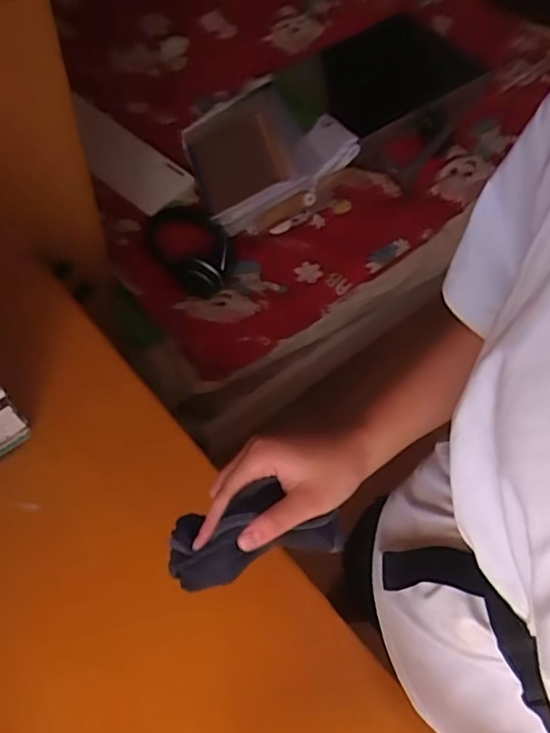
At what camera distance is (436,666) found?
452mm

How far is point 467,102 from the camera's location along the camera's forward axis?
4.480ft

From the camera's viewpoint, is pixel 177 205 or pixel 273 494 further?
pixel 177 205

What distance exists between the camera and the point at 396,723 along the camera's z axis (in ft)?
1.88

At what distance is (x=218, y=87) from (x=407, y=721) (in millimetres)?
1342

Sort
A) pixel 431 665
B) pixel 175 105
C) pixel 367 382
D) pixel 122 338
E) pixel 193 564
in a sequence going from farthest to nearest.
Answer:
pixel 367 382
pixel 175 105
pixel 122 338
pixel 431 665
pixel 193 564

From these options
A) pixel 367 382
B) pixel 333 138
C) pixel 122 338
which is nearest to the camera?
pixel 122 338

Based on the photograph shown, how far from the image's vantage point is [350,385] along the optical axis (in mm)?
1563

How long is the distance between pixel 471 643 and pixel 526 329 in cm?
22.4

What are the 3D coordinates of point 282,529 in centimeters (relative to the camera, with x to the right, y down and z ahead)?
(0.5, 11.5, 39.4)

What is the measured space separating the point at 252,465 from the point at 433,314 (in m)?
1.28

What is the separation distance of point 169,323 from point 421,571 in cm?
75.2

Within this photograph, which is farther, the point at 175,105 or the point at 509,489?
the point at 175,105

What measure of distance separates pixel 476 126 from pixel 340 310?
49.1 cm

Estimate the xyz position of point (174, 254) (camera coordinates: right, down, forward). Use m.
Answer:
(-0.196, -0.199, 1.151)

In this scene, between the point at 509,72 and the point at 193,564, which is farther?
the point at 509,72

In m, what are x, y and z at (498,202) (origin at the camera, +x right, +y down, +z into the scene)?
(0.144, -0.101, 0.428)

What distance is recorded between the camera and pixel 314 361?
127.9cm

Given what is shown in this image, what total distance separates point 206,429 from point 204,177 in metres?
0.53

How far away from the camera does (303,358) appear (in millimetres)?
1241

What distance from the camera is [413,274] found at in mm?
1253

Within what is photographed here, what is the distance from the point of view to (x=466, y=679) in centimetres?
41.6

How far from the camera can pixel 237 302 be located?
1105mm
